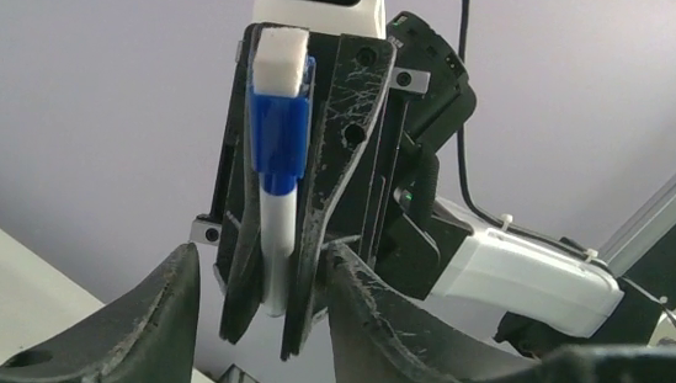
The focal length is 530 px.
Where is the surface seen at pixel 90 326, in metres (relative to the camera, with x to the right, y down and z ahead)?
(-0.042, 0.023, 0.084)

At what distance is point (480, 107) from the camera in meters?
0.731

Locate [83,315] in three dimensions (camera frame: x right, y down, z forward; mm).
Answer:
(-318, 155, 621)

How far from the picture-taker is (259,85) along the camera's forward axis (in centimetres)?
9.9

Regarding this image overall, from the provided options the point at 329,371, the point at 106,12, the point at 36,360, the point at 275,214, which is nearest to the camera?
the point at 36,360

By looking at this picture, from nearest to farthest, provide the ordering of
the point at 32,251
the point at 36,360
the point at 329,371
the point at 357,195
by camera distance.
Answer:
the point at 36,360
the point at 357,195
the point at 32,251
the point at 329,371

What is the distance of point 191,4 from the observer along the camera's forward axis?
0.663m

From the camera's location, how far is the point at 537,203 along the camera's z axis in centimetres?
77.3

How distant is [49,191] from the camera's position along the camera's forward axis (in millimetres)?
691

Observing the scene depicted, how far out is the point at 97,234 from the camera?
0.712 meters

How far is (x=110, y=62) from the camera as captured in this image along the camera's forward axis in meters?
0.666

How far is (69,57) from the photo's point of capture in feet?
2.158

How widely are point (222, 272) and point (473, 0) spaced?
0.608 meters

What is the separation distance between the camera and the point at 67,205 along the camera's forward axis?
698 mm

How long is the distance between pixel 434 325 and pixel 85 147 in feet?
2.296

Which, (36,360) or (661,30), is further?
(661,30)

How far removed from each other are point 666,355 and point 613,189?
2.702ft

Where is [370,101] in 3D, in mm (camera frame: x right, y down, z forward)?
(11, -32, 194)

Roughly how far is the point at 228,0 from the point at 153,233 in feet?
1.092

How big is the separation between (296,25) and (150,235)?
57.5cm

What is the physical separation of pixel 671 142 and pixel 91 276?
32.48 inches

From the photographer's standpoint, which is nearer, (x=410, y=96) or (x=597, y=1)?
(x=410, y=96)

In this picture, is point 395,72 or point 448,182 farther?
point 448,182
